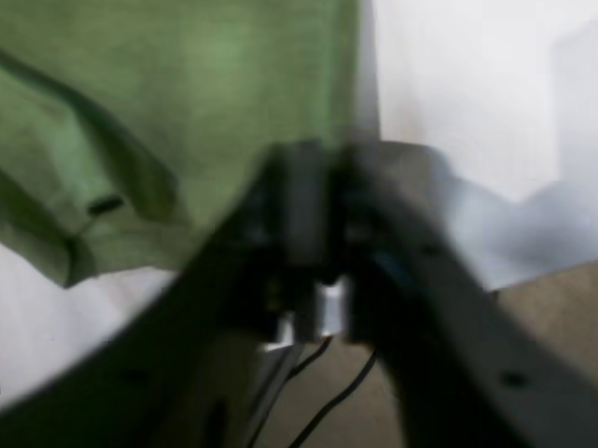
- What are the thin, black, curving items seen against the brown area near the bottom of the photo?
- Black cables or wires
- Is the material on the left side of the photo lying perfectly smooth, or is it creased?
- It is creased, with raised folds on its left side.
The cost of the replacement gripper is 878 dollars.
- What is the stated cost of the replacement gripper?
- The stated cost of the replacement gripper is 878 dollars.
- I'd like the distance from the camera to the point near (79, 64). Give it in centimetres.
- 14.1 centimetres
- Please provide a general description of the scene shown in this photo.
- A piece of green fabric lies on a white surface, with a blurred dark gripper reaching in from the bottom of the view. Beyond the edge of the white surface, a brownish area is visible, along with thin black cables.
